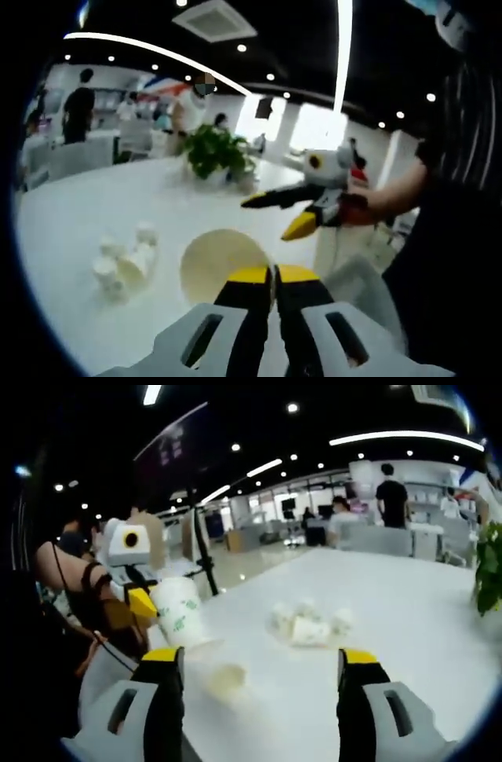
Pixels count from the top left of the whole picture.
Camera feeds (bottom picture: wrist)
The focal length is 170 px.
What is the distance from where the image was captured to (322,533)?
428.5 cm

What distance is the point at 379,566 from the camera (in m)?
0.70

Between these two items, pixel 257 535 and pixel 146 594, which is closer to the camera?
pixel 146 594

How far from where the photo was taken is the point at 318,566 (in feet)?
2.85

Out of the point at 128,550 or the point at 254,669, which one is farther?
the point at 254,669

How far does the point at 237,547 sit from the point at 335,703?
544.5cm

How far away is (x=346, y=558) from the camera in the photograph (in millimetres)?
894

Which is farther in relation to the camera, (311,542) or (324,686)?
(311,542)

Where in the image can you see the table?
[422,613]

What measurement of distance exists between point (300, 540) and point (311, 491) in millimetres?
1786

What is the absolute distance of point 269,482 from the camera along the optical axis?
16.854 feet

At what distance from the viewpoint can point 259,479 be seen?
16.803ft

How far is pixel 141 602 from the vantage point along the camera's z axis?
155 mm

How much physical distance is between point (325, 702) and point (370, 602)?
36.7 centimetres

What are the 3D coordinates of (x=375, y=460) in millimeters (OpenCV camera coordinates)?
(3282, -3282, 2994)

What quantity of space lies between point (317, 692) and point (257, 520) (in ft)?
18.88

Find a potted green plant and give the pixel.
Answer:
(491, 567)

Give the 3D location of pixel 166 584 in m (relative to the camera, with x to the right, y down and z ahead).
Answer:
(-0.106, 0.009, 0.166)

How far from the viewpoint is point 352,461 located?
3532mm
